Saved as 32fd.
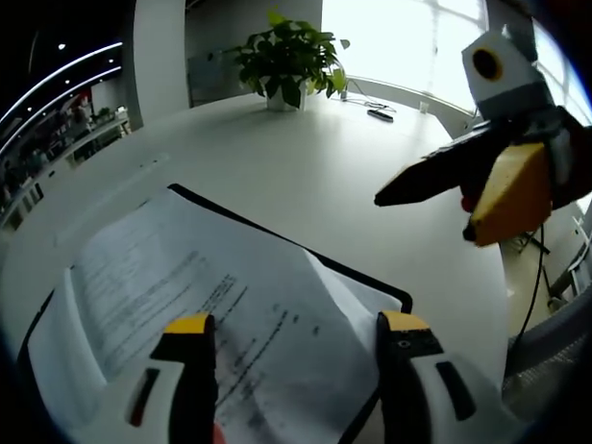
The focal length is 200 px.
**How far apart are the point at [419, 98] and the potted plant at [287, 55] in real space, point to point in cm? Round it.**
173 centimetres

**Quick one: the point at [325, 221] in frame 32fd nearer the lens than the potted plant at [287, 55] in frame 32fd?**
Yes.

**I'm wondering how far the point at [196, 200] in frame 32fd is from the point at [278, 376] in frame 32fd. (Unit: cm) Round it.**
That's roughly 21 centimetres.

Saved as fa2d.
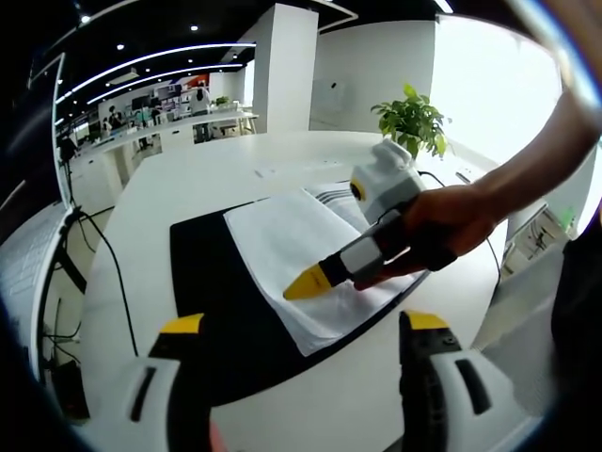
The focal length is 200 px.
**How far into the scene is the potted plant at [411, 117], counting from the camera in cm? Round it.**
Estimated at 70 centimetres.

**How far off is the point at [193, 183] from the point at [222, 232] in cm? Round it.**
About 26 centimetres apart.

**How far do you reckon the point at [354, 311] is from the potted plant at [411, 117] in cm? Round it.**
Estimated: 88 centimetres.

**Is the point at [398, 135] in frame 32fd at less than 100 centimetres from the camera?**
Yes.

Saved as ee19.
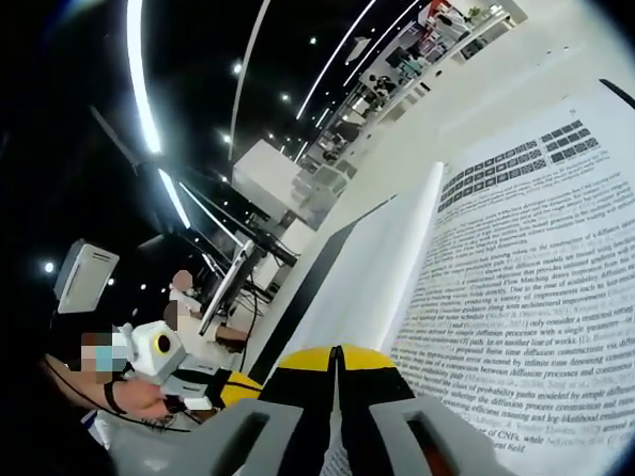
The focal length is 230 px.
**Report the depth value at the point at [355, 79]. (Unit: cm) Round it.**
It's 444 centimetres away.

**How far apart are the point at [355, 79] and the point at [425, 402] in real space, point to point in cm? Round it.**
~594 centimetres

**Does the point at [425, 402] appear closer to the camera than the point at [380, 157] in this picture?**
Yes.

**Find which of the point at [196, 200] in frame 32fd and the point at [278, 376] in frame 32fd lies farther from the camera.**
The more distant is the point at [196, 200] in frame 32fd.

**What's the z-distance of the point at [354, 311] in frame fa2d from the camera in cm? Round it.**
Around 21 centimetres.

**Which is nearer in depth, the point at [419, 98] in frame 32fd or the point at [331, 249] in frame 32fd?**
It's the point at [331, 249] in frame 32fd.

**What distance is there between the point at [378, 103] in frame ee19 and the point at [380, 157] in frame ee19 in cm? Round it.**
489 centimetres or so.

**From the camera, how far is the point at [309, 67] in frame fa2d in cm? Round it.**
It's 225 centimetres away.

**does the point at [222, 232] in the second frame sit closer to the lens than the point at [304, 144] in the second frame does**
Yes.

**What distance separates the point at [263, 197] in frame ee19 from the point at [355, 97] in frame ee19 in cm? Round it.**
312 centimetres or so.

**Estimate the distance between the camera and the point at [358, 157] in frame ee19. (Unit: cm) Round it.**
Roughly 265 centimetres from the viewpoint.

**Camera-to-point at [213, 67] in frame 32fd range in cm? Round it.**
Maybe 210 centimetres.

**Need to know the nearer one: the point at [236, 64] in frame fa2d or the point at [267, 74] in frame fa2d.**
The point at [267, 74] in frame fa2d sits closer.

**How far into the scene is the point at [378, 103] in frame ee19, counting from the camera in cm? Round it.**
435 centimetres from the camera.

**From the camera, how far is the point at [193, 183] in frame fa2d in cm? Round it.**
47 centimetres.

